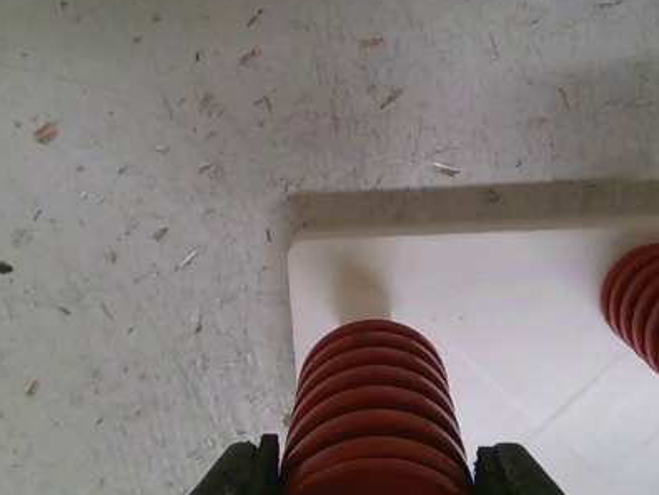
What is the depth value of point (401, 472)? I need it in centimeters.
From where the picture was taken, point (401, 472) is about 8.0 cm away.
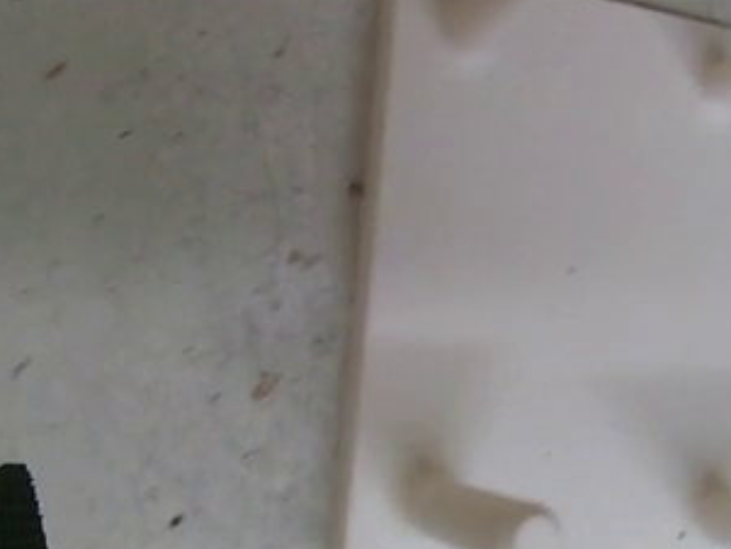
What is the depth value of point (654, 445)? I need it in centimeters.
From where the picture was taken, point (654, 445) is about 24.7 cm away.
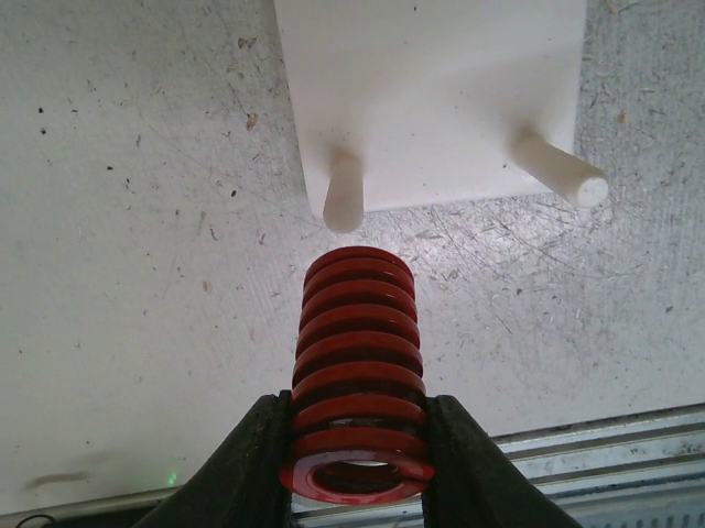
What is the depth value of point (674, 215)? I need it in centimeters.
From where the picture was taken, point (674, 215) is about 21.5 cm away.
